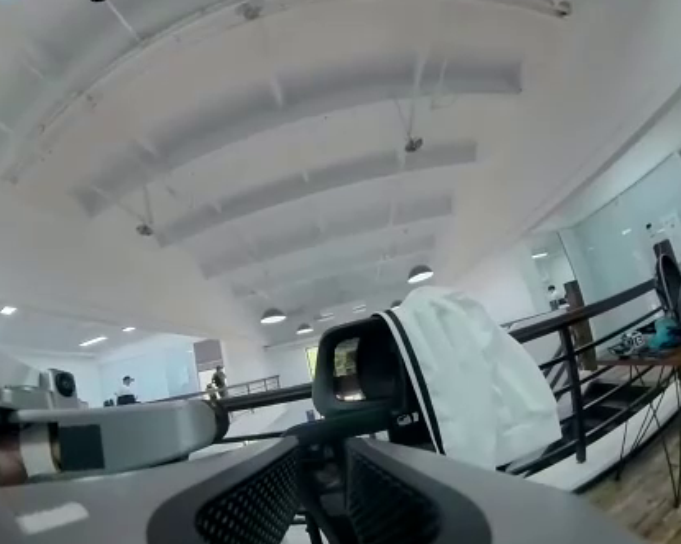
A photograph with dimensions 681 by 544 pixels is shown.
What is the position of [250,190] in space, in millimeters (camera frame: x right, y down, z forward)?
(-1226, -1155, 3331)

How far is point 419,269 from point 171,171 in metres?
4.212

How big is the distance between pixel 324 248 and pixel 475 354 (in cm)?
478.3

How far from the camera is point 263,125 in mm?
2473

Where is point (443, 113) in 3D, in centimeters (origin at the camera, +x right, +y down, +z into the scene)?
(124.7, -195.4, 278.3)

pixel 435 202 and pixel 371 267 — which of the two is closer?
pixel 435 202

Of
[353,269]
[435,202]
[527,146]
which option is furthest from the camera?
[353,269]

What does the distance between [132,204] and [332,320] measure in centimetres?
519.5

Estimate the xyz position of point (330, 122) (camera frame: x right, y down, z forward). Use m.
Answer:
(-0.092, -1.698, 2.687)

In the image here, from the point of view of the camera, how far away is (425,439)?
32.3 cm

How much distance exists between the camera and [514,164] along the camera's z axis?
3003mm

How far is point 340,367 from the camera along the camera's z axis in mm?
425

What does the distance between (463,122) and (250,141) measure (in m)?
2.619

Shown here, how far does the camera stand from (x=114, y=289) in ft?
8.850

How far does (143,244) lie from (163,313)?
1.190 m

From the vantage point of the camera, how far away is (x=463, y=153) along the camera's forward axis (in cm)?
350.9

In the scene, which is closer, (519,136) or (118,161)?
(118,161)

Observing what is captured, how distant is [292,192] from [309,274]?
2.339 meters

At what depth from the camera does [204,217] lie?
346.3cm

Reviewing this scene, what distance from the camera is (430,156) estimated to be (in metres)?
3.503

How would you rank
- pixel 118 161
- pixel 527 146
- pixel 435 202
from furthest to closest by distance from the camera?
pixel 435 202 > pixel 527 146 > pixel 118 161

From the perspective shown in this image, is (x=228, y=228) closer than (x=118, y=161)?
No

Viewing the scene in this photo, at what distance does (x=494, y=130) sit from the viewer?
308.3 cm
